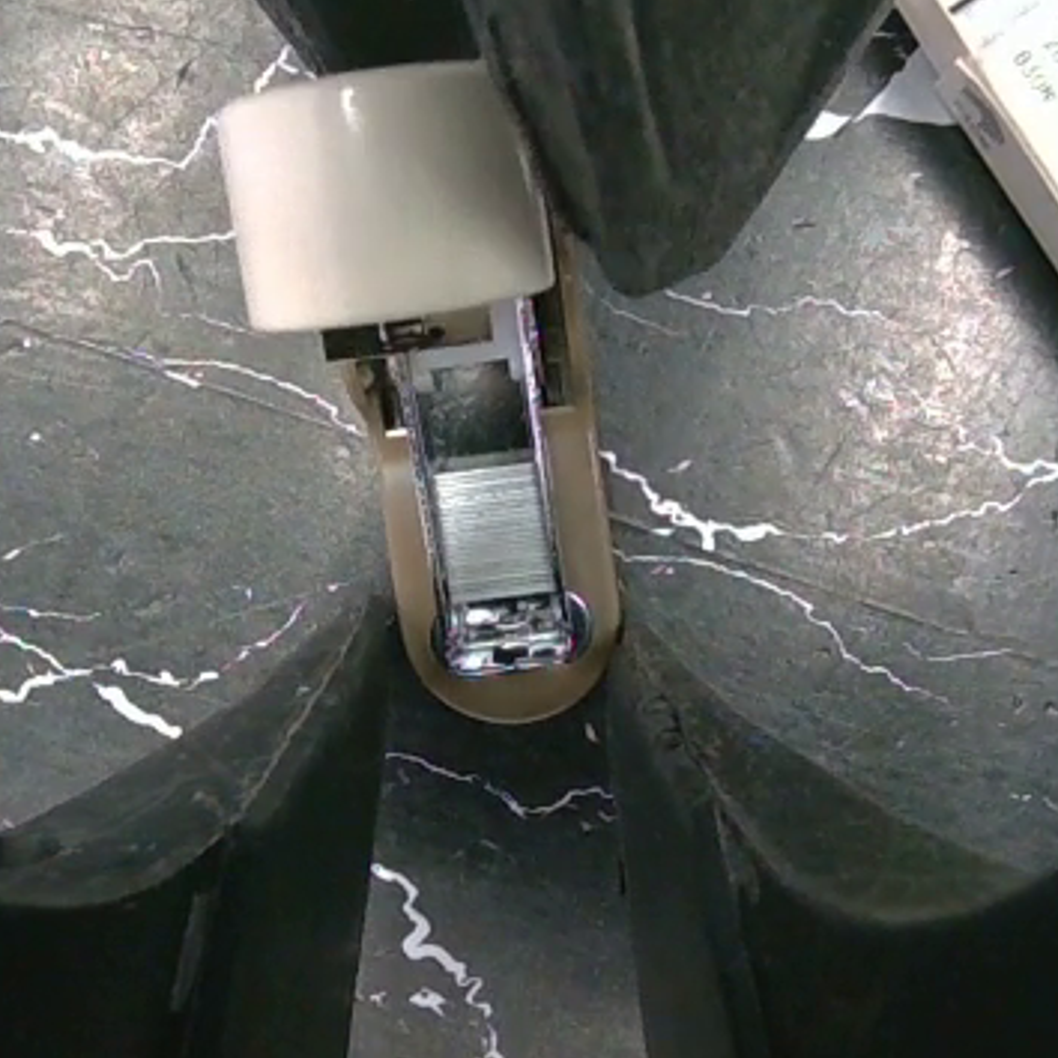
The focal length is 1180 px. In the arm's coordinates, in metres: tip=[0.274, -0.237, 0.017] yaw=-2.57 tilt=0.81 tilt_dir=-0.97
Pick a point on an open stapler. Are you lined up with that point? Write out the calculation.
Open stapler: at (485, 521)
Spot straight below the gripper: (492, 646)
Offset right in the image ~ 0.000 m
Offset up in the image ~ 0.017 m
Image right, in the arm's axes = (cos(yaw), sin(yaw)) = (cos(-2.57), sin(-2.57)) = (-0.841, -0.541)
Image up, in the arm's axes = (-sin(yaw), cos(yaw)) = (0.541, -0.841)
Move = offset right * image right + offset up * image up = 0.000 * (-0.841, -0.541) + 0.017 * (0.541, -0.841) = (0.009, -0.014) m
Target = tip + move = (0.274, -0.237) + (0.009, -0.014) = (0.283, -0.251) m
Length of the move = sqrt(0.009**2 + (-0.014)**2) = 0.017 m
Lined up (within 0.02 m)? 0.017 < 0.02, so yes
